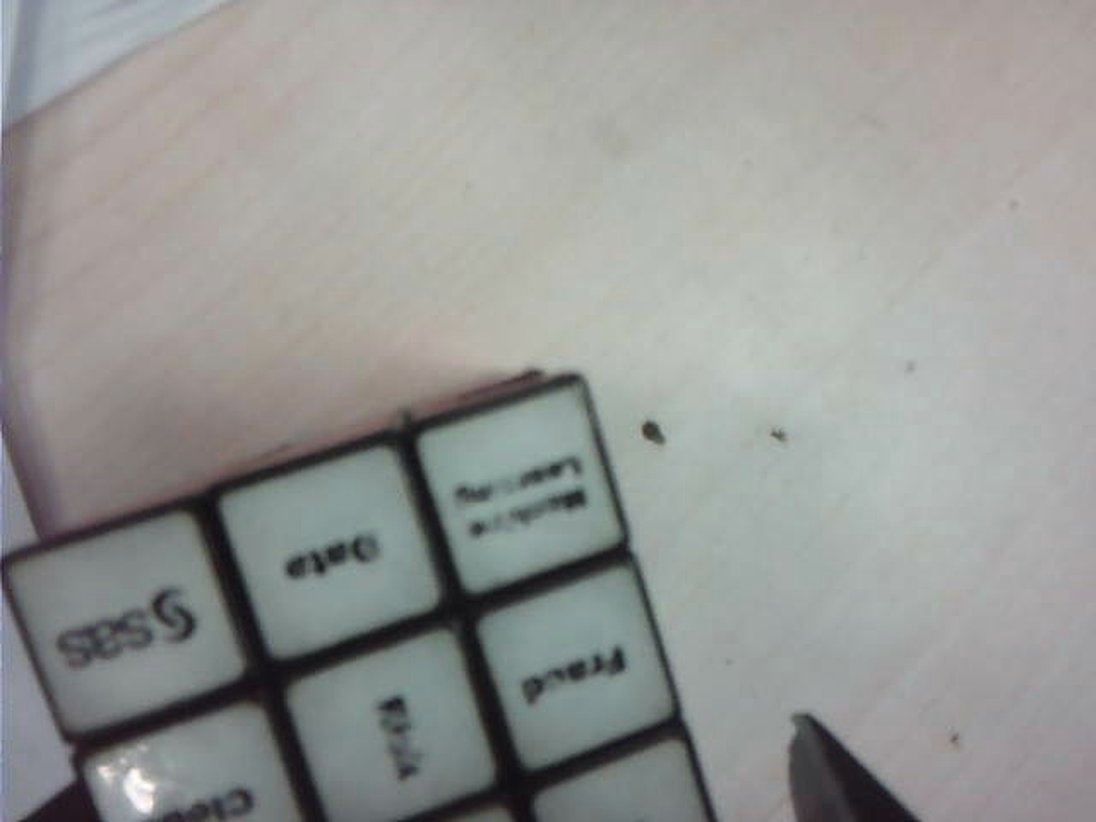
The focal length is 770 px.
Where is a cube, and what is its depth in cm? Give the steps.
Location: (572, 655)
Edges: (499, 695), (655, 637)
Size in pixels = √((655 - 499)² + (695 - 637)²) = 166 px
Real size ≈ 1.7 cm
Depth = focal length · real size / size in pixels = 770 · 1.7 / 166 = 7.9 cm
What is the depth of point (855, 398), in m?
0.144
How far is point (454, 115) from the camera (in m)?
0.129
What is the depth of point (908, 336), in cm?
14.5
